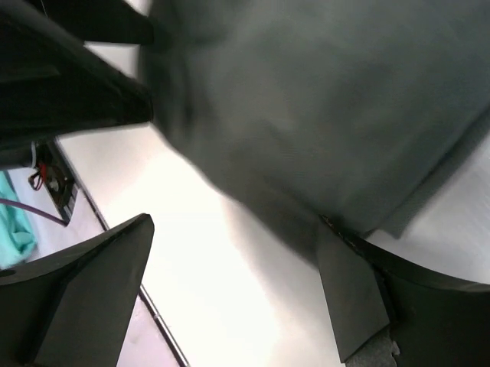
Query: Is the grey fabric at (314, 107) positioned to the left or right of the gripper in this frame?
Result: Should be right.
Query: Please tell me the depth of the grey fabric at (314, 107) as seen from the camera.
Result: 141 mm from the camera.
